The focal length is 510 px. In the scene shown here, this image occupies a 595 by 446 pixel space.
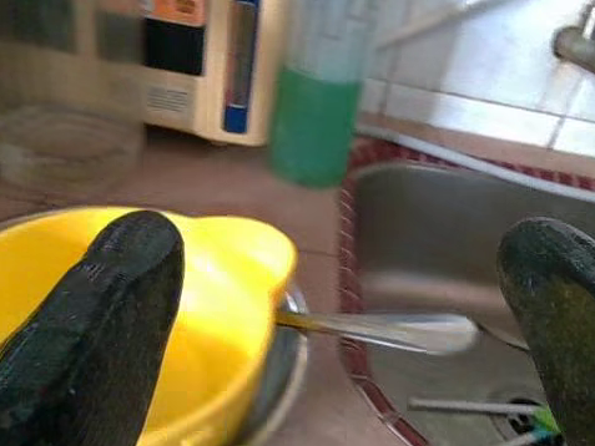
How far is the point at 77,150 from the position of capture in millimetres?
304

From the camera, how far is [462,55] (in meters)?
0.492

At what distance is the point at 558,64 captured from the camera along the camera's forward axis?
0.490m

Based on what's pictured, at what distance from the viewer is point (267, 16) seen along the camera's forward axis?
0.314 m

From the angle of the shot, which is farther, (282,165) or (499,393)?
(499,393)

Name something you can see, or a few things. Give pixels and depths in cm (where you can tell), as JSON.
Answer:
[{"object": "yellow bowl", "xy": [212, 343]}, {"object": "spoon", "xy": [388, 330], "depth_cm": 19.7}, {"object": "metal dish", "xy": [271, 400], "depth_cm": 18.8}]

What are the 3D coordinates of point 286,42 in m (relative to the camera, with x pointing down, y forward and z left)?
(-0.118, 0.323, 0.007)

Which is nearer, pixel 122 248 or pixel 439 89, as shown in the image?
pixel 122 248

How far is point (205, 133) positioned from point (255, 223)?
6.20 inches

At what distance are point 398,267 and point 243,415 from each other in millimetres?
354

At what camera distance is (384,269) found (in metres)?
0.493

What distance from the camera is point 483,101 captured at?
51.4 cm

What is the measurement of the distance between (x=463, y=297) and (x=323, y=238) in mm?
258

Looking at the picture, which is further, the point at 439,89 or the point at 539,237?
the point at 439,89

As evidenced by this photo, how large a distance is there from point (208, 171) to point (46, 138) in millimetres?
107

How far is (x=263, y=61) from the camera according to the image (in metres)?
0.329

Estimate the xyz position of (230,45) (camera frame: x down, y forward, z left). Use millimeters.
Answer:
(-116, 324, 44)

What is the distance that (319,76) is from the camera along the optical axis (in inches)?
12.69
